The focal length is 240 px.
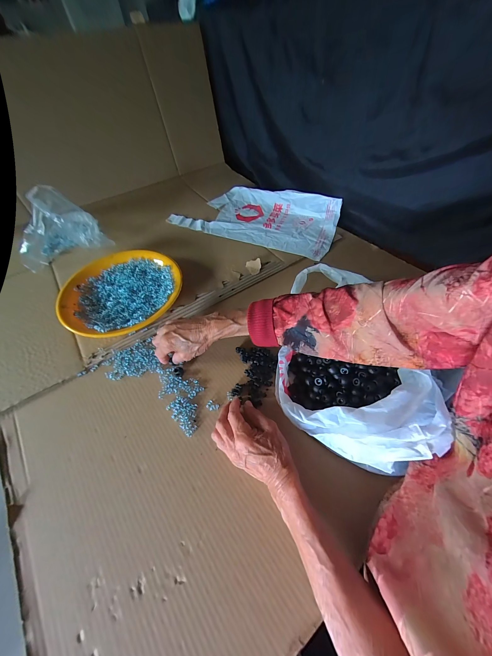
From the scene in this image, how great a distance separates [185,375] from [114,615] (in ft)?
0.934

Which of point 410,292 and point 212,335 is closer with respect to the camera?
point 410,292

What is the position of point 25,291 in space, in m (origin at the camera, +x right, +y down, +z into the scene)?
(-0.512, -0.084, 0.561)

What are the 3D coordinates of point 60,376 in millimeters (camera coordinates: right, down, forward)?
(-329, 87, 428)

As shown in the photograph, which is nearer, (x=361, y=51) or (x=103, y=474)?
(x=103, y=474)

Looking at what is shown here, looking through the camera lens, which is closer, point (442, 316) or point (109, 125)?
point (442, 316)

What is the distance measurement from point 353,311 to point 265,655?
0.375m

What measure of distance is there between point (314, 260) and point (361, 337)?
33.8 cm

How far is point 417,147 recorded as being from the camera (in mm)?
482

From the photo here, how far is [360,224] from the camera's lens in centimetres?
65.1

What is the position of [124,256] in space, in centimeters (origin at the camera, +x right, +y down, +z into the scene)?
(-28.8, -16.9, 57.1)

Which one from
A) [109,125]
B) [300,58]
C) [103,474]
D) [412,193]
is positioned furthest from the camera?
[109,125]

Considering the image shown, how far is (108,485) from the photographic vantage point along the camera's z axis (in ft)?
1.092

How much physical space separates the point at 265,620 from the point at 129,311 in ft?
1.593

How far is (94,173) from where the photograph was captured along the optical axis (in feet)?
3.235

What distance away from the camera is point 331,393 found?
37.2cm

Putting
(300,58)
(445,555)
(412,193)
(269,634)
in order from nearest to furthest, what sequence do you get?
(445,555), (269,634), (412,193), (300,58)

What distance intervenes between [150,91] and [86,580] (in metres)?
1.090

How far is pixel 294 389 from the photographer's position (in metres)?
0.398

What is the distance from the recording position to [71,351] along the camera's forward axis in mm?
455

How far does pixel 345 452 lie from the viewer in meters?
0.313

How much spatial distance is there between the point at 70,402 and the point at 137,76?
34.93 inches

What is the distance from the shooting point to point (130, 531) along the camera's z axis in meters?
0.303
